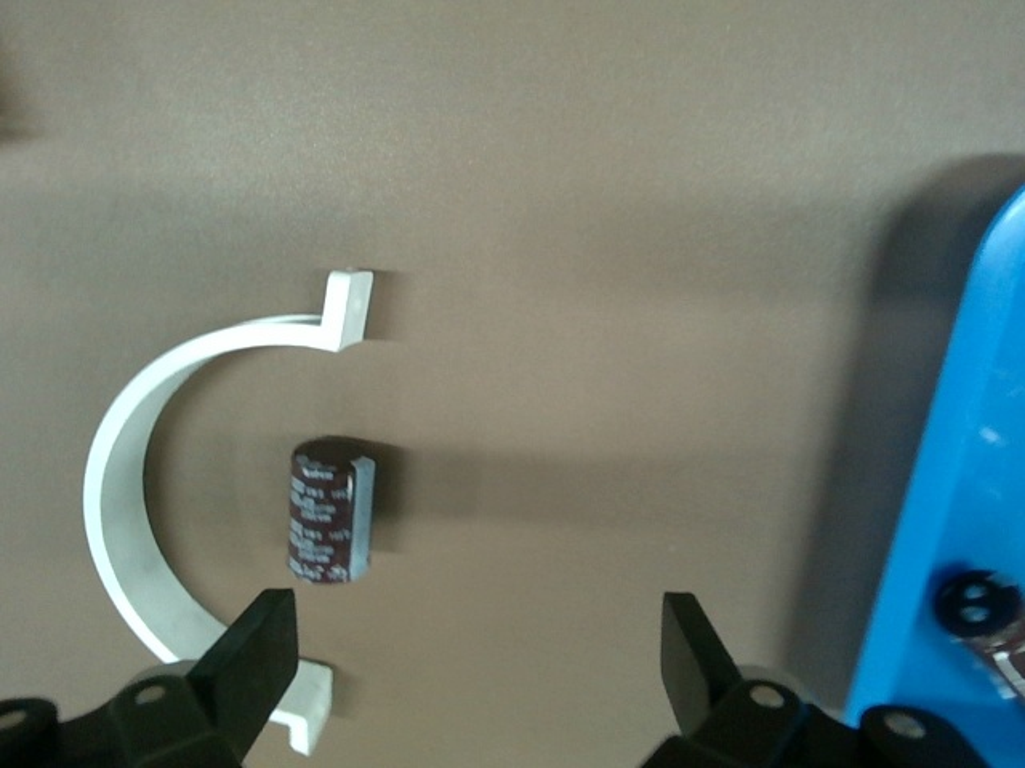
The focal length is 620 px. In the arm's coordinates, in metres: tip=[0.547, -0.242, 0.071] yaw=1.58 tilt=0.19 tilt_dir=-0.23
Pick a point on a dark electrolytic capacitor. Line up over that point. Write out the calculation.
Dark electrolytic capacitor: pixel (332, 468)
Going straight down, the gripper lands at: (499, 497)
Error right in the image ≈ -0.054 m
Error up in the image ≈ 0.023 m
Image right, in the arm's axes = (cos(yaw), sin(yaw)) = (cos(1.58), sin(1.58)) = (-0.009, 1.000)
Image up, in the arm's axes = (-sin(yaw), cos(yaw)) = (-1.000, -0.009)
Move = error right · image right + error up · image up = -0.054 · (-0.009, 1.000) + 0.023 · (-1.000, -0.009) = (-0.023, -0.054) m
Target = tip + move = (0.547, -0.242) + (-0.023, -0.054) = (0.524, -0.296) m
Distance to move = √((-0.023)² + (-0.054)²) = 0.059 m
Lined up before moving (within 0.02 m)? 0.059 ≥ 0.02, so no
